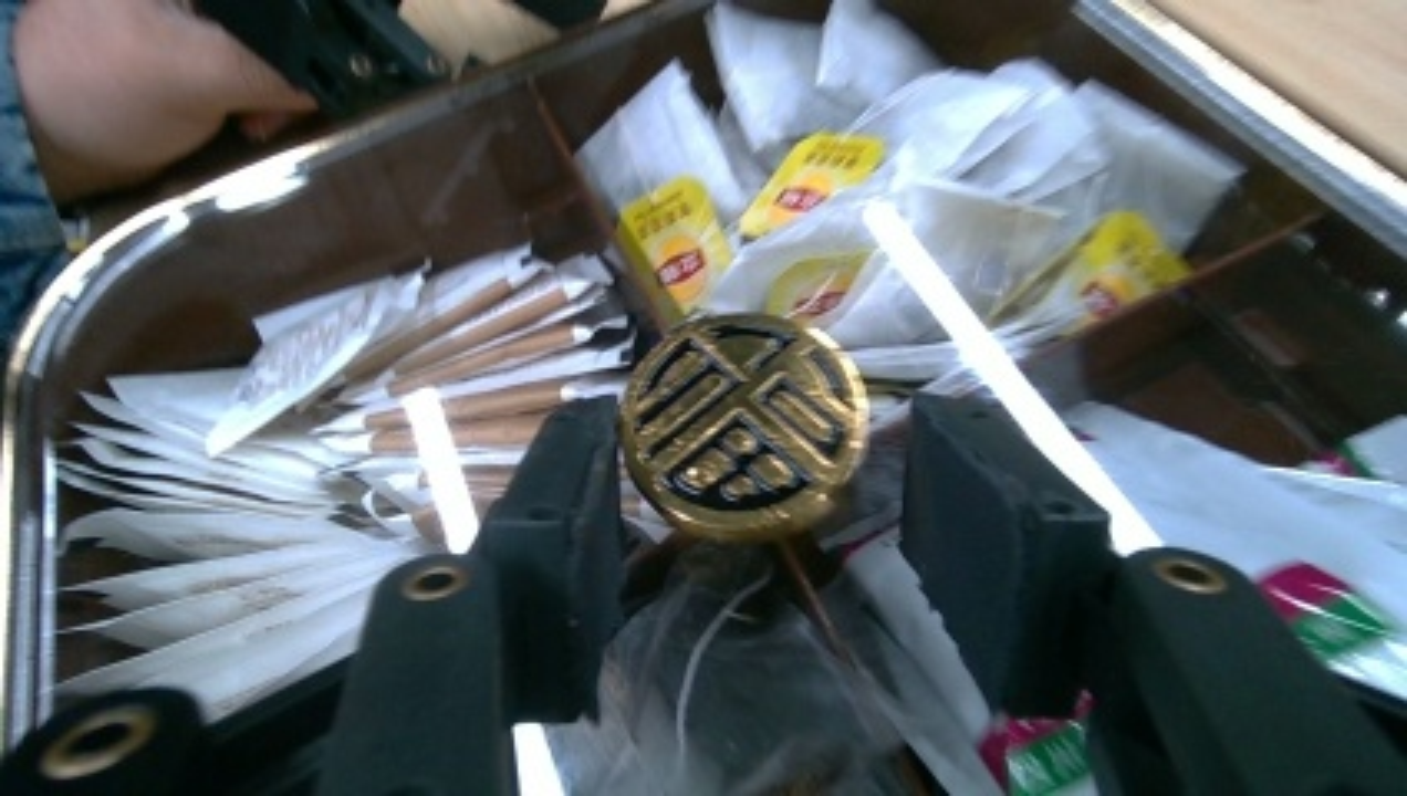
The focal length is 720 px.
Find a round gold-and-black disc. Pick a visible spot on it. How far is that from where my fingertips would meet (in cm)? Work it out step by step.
Where the fingertips would meet: at (759, 453), depth: about 11.2 cm
Round gold-and-black disc: at (744, 409), depth: about 8.9 cm
Ahead = object depth - fingertip depth = 8.9 - 11.2 = -2.3 cm
Right of the fingertips: about -0.4 cm
Down from the fingertips: about -0.7 cm
Total distance = sqrt(ahead^2 + right^2 + down^2) = sqrt((-2.3)^2 + (-0.4)^2 + (-0.7)^2) = 2.4 cm
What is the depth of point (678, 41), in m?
0.185
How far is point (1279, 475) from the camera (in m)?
0.130
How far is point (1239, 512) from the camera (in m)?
0.119
